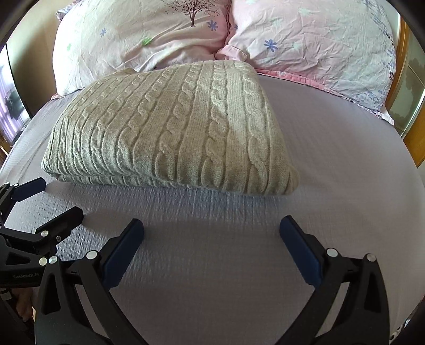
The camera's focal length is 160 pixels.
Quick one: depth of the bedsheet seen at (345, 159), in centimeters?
15.4 cm
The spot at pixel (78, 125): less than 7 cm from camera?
no
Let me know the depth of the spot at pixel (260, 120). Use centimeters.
10.8 cm
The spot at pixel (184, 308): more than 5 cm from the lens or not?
yes
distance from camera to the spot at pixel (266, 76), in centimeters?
28.3 cm
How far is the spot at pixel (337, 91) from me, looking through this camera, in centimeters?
25.8 cm
